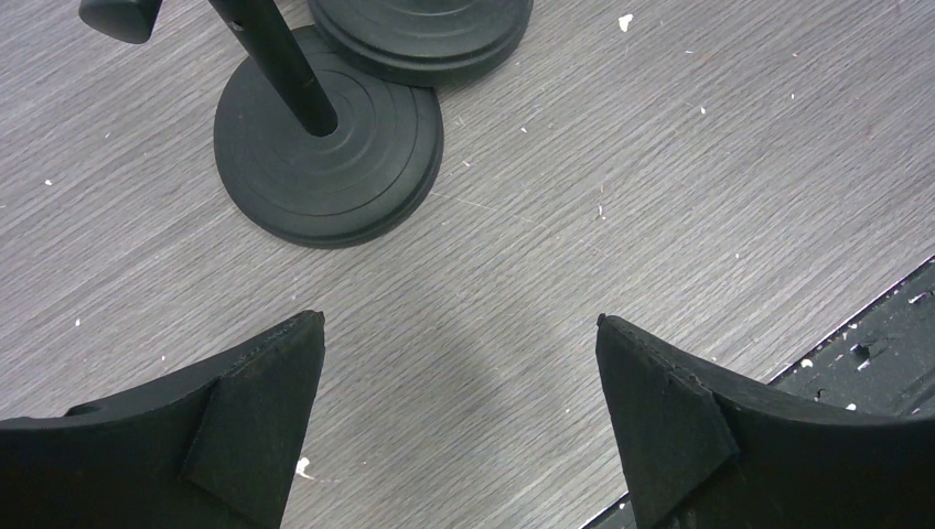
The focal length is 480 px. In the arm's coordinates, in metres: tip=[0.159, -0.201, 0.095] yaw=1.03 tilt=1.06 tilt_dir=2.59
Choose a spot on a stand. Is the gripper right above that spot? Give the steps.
Stand: at (420, 43)
Spot straight below the gripper: (456, 335)
Offset right in the picture ≈ -0.018 m
Offset up in the picture ≈ 0.129 m
Picture right, in the arm's axes = (cos(yaw), sin(yaw)) = (cos(1.03), sin(1.03)) = (0.515, 0.857)
Picture up, in the arm's axes = (-sin(yaw), cos(yaw)) = (-0.857, 0.515)
Move = offset right * picture right + offset up * picture up = -0.018 * (0.515, 0.857) + 0.129 * (-0.857, 0.515) = (-0.120, 0.051) m
New position = tip + move = (0.159, -0.201) + (-0.120, 0.051) = (0.039, -0.150) m
Length of the move = sqrt((-0.120)^2 + 0.051^2) = 0.130 m
Lined up (within 0.02 m)? 0.130 >= 0.02, so no
